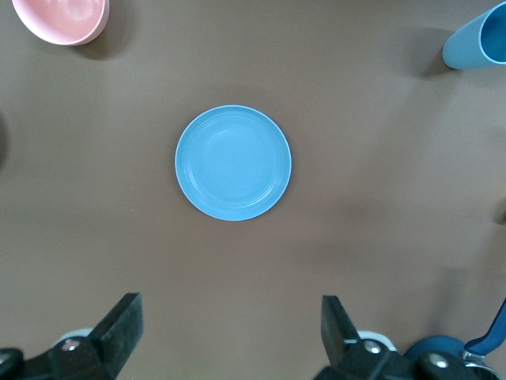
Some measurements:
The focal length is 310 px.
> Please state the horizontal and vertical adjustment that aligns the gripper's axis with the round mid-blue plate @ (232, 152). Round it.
2 centimeters to the left; 8 centimeters up
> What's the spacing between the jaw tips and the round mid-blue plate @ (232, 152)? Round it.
40 centimeters
